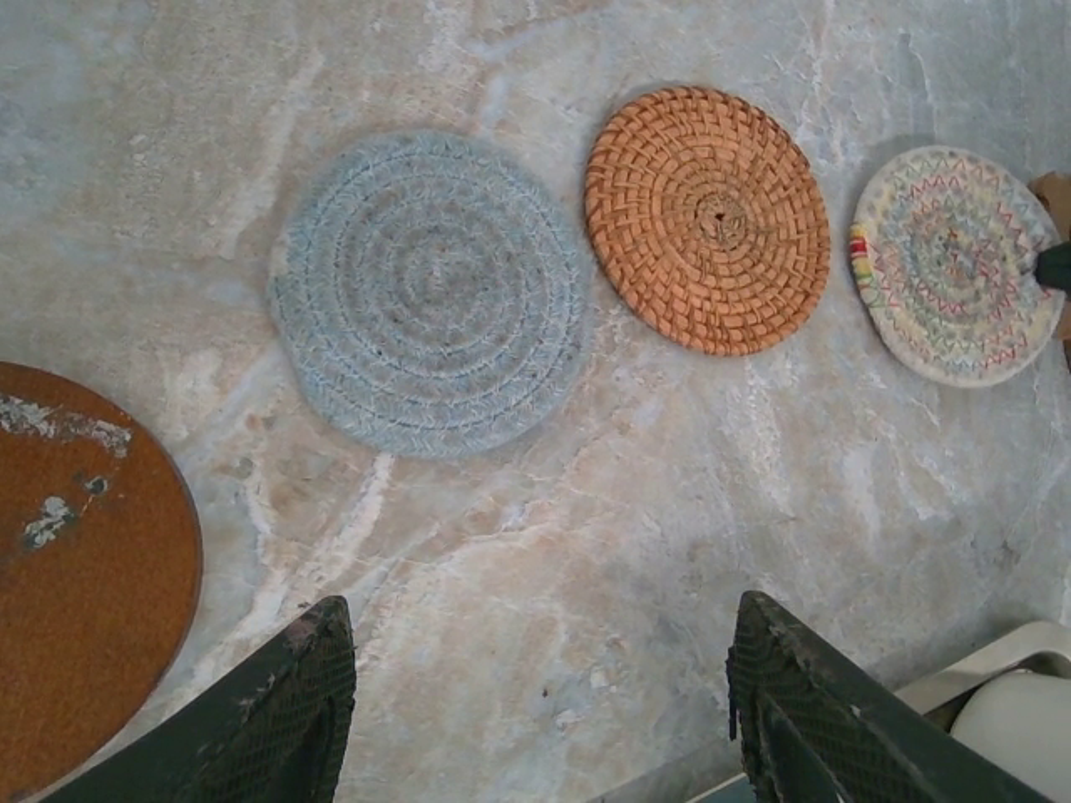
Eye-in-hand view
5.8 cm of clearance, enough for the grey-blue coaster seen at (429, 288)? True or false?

false

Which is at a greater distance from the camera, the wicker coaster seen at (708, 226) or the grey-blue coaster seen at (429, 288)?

Seen from the camera, of the wicker coaster seen at (708, 226) and the grey-blue coaster seen at (429, 288) the further one is the wicker coaster.

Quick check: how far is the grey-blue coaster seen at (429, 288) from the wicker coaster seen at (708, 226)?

Measured in 3D, the distance from the grey-blue coaster seen at (429, 288) to the wicker coaster seen at (708, 226) is 0.111 m.

